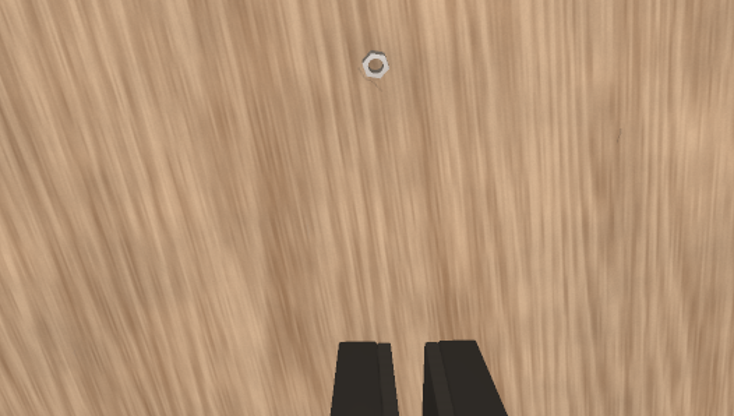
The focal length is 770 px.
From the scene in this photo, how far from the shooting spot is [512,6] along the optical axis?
30.8cm

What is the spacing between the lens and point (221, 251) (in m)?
0.356

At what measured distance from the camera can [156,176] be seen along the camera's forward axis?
33.7 cm

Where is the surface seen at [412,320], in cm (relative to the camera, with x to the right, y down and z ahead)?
(2.2, 5.5, 37.8)

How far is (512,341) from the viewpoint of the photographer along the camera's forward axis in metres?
0.385

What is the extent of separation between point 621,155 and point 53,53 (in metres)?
0.243

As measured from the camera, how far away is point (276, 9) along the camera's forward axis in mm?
305

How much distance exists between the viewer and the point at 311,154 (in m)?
0.335

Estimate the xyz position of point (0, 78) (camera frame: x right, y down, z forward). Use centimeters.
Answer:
(-15.2, -5.4, 31.4)

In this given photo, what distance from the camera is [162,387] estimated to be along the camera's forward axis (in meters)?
0.392

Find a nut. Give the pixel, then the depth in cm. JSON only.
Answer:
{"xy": [378, 71], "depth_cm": 31.5}

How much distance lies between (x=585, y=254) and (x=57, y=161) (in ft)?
0.794

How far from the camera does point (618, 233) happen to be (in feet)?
1.176
